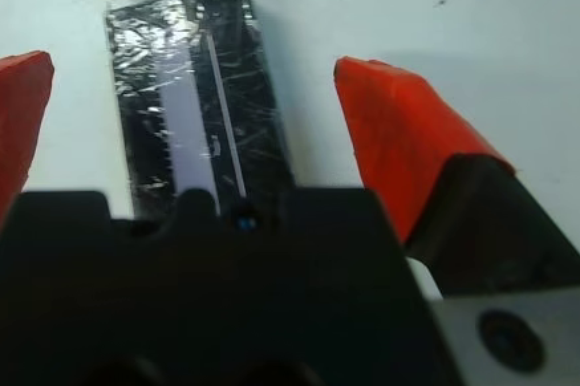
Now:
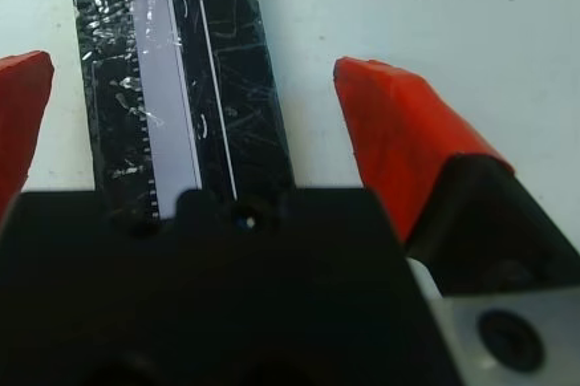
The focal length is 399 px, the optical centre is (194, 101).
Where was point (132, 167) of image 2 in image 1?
[158, 183]
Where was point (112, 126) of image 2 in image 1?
[141, 148]
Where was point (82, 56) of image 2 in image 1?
[117, 91]
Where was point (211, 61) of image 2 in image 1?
[220, 88]
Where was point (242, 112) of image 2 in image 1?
[248, 131]
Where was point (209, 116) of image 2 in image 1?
[220, 136]
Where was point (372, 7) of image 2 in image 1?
[385, 21]
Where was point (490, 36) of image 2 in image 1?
[518, 38]
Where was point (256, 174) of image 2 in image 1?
[263, 186]
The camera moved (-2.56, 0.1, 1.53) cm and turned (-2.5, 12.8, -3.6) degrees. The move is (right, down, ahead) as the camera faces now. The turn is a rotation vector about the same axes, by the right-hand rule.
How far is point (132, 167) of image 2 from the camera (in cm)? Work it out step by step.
Match in image 1: (158, 183)
Lens distortion: small
Corrected for the turn = (158, 183) rotated by (2.5, -12.8, 3.6) degrees = (61, 163)
Disparity in x = 61 - 132 = -71 px
Pixels from centre = 61 - 194 = -133 px
Depth = (focal length * move right - pixels from centre * move ahead) / disparity = (399 * (-2.56) - (-133) * 1.53) / (-71) = (-1021.44 - (-203.49)) / (-71) = -817.95 / (-71) = 11.5 cm
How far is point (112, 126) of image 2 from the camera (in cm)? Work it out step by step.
Match in image 1: (141, 148)
Lens distortion: small
Corrected for the turn = (141, 148) rotated by (2.5, -12.8, 3.6) degrees = (44, 126)
Disparity in x = 44 - 112 = -68 px
Pixels from centre = 44 - 194 = -150 px
Depth = (focal length * move right - pixels from centre * move ahead) / disparity = (399 * (-2.56) - (-150) * 1.53) / (-68) = (-1021.44 - (-229.5)) / (-68) = -791.94 / (-68) = 11.6 cm
